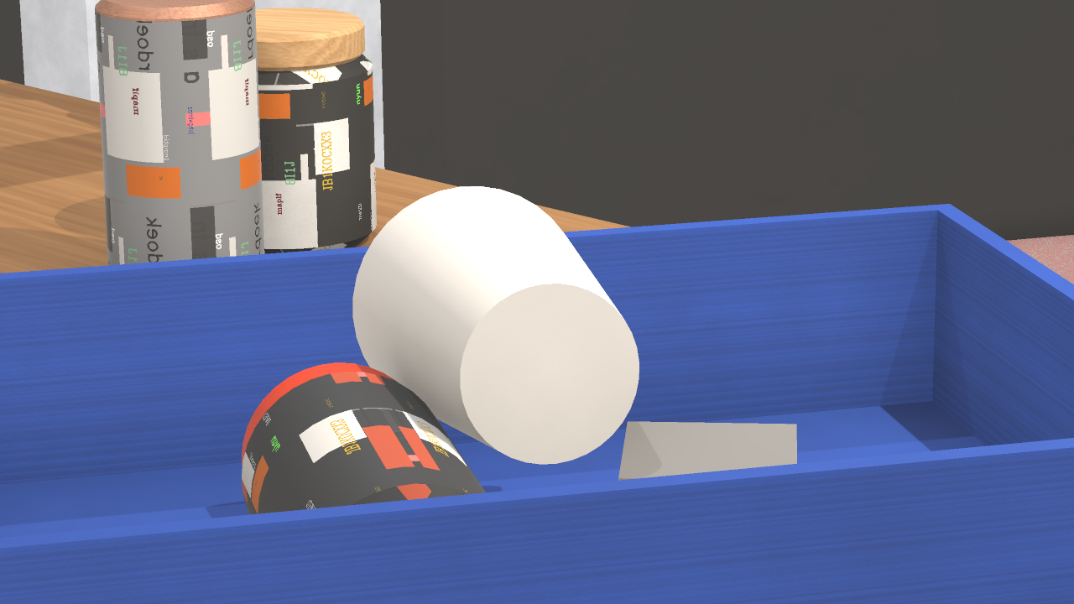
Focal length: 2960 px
Prompt: How far does the spot at (53,517) sit from the jar near (315,129)?
Response: 335 mm

Prompt: closer one? the spot at (591,237) / the cup near (496,325)
Response: The cup near (496,325)

Prompt: Which is farther out, the jar near (315,129) or the spot at (79,314)?
Response: The jar near (315,129)

Prompt: the depth at the can near (179,129)?
Response: 1209 mm

Prompt: I need the depth offset of the spot at (837,132) relative to the spot at (456,214), please.
Response: 2862 mm

